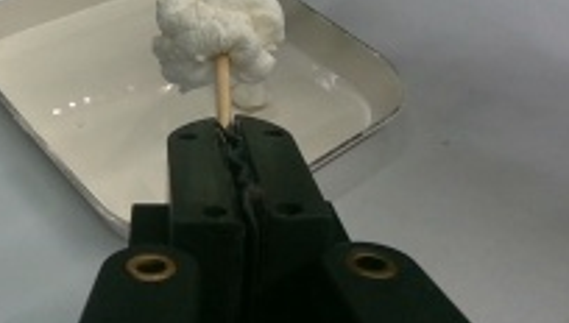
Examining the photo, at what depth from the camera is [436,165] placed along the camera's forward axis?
26.9 centimetres

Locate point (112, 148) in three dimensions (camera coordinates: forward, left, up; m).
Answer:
(0.230, 0.067, 0.005)

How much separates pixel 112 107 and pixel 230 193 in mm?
174

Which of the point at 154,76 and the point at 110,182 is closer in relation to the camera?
the point at 110,182

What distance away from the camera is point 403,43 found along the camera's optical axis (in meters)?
0.327

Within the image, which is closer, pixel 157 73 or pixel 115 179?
pixel 115 179

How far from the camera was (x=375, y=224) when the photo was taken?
238 millimetres

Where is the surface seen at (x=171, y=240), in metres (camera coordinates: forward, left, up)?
(0.078, 0.015, -0.010)

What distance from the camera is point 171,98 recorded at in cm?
25.6

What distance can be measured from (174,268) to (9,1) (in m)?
0.228

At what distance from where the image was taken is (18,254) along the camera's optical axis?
190 mm

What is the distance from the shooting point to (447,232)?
244 millimetres

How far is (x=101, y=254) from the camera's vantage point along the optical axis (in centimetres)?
19.8

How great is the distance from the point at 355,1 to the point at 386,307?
29.7cm

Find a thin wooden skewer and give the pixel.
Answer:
(218,87)

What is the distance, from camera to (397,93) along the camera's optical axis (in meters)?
0.268

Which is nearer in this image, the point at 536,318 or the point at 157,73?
the point at 536,318

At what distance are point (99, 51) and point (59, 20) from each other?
2.9cm
